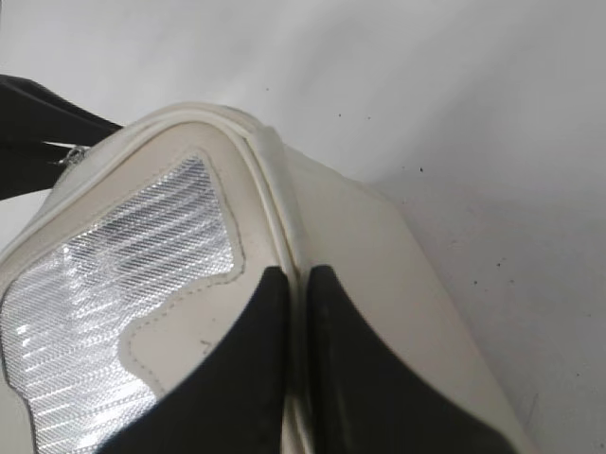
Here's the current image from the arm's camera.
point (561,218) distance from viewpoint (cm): 21.1
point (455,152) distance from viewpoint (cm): 23.9
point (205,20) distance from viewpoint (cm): 35.5
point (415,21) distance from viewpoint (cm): 26.0
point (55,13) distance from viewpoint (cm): 48.4
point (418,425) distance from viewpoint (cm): 5.9
